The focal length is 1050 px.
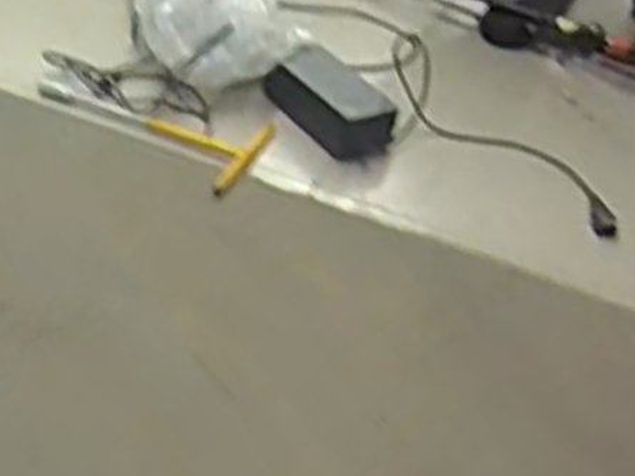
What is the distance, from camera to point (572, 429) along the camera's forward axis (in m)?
1.075

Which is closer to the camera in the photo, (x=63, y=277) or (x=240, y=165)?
(x=63, y=277)

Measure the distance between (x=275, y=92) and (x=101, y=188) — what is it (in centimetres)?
37.1

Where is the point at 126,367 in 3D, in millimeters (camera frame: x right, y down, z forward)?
(-181, 124, 990)

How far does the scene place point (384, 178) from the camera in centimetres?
146.2

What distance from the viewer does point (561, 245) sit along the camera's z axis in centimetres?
140.9

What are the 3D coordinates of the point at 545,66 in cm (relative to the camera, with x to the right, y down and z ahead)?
(37.5, -29.0, 189.8)

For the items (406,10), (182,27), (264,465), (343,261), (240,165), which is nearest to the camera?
(264,465)

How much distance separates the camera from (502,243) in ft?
4.616

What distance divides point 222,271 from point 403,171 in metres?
0.402

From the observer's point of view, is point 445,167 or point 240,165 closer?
point 240,165

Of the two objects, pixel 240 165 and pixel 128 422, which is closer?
pixel 128 422

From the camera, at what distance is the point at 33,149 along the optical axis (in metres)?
1.311

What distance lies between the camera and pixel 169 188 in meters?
1.293

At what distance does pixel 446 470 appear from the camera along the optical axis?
0.942 meters

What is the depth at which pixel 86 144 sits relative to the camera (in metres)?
1.359

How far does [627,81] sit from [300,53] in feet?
2.016

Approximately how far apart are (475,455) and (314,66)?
2.414 ft

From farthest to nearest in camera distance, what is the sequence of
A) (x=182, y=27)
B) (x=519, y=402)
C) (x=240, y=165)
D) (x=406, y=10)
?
(x=406, y=10), (x=182, y=27), (x=240, y=165), (x=519, y=402)

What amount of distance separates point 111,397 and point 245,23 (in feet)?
2.328

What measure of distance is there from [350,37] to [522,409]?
97.3 centimetres

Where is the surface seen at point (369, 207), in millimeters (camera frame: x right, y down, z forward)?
(63, -40, 1399)

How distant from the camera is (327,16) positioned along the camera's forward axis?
1.921 m
